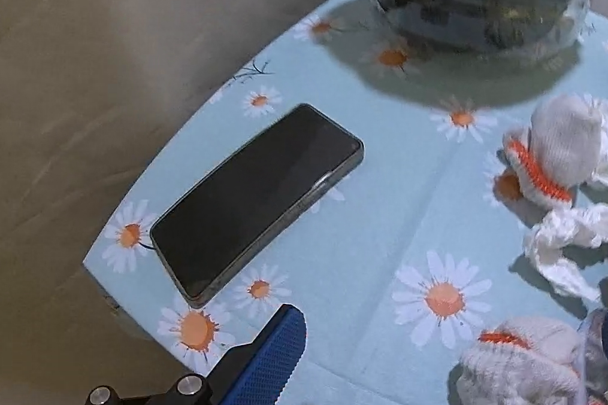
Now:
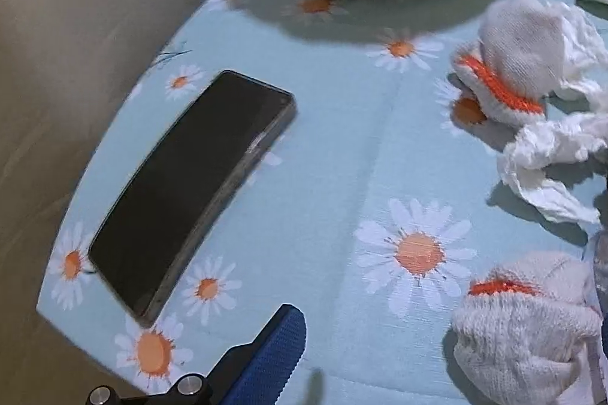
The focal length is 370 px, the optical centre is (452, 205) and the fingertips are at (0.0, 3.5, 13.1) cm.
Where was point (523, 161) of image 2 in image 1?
[544, 241]
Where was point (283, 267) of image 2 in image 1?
[327, 286]
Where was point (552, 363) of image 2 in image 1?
out of view
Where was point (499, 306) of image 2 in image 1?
[500, 352]
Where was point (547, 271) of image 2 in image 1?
[544, 333]
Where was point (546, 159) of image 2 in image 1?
[564, 242]
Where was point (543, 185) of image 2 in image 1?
[558, 263]
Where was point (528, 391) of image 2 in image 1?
out of view
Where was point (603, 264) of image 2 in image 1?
[595, 337]
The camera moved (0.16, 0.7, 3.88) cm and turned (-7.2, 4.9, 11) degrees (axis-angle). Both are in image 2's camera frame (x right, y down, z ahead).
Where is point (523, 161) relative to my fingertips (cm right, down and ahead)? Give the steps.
In image 1: (544, 241)
Lens distortion: small
Without the rotation = (544, 241) rotated by (7.2, -4.9, -11) degrees = (512, 180)
Shift in y = 180 - 161 = 19 px
Pixels from centre = 180 - 205 = -25 px
Depth = (focal length * move down - pixels from centre * move ahead) / shift = (370 * 0.7 - (-25) * 3.88) / 19 = (259 - (-97)) / 19 = 356 / 19 = 18.7 cm
Right of the camera = (x - centre x) * depth / focal length = (523 - 452) * 18.7 / 370 = 3.6 cm
Down from the camera = (y - centre y) * depth / focal length = (161 - 205) * 18.7 / 370 = -2.2 cm
From the fingertips = (right, down, depth) - fingertips = (3.6, -2.2, 18.7) - (0.0, 3.5, 13.1) = (3.6, -5.7, 5.6) cm
Between the fingers? no
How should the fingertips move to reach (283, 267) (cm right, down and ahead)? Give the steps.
In image 1: (327, 286)
Lens distortion: too large to triangulate
Estimated depth ~ 17.2 cm
Right of the camera ~ -8.6 cm
Down from the camera ~ 3.1 cm
From the fingertips = (right, down, depth) - fingertips = (-8.6, 3.1, 17.2) - (0.0, 3.5, 13.1) = (-8.6, -0.4, 4.1) cm
Between the fingers? no
